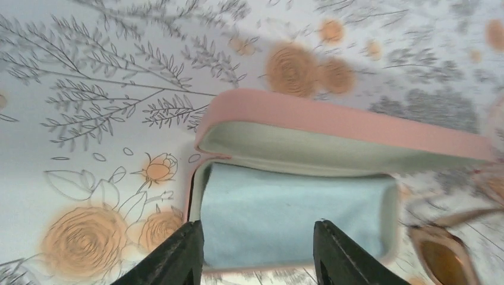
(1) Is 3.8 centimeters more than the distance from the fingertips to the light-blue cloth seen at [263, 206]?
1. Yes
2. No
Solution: 2.
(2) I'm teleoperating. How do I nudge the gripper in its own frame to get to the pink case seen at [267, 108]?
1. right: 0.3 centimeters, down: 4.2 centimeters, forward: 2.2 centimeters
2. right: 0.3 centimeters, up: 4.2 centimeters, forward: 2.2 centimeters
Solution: 2.
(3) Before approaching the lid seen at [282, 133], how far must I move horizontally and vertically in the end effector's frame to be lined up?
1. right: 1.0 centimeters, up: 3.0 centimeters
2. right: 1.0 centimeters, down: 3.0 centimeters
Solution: 1.
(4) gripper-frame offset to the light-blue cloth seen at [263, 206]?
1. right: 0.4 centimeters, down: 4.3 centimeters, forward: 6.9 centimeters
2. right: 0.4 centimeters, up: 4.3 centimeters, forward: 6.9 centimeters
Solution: 1.
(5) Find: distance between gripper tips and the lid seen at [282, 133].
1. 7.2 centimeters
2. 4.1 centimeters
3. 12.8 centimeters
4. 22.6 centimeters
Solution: 2.
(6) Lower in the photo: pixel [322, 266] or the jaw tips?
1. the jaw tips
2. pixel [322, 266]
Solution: 2.
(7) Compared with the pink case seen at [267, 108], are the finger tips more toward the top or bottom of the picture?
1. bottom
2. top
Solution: 1.
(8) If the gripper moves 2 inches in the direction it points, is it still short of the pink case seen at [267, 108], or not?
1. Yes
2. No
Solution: 2.
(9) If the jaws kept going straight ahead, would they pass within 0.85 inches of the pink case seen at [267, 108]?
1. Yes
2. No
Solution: 2.
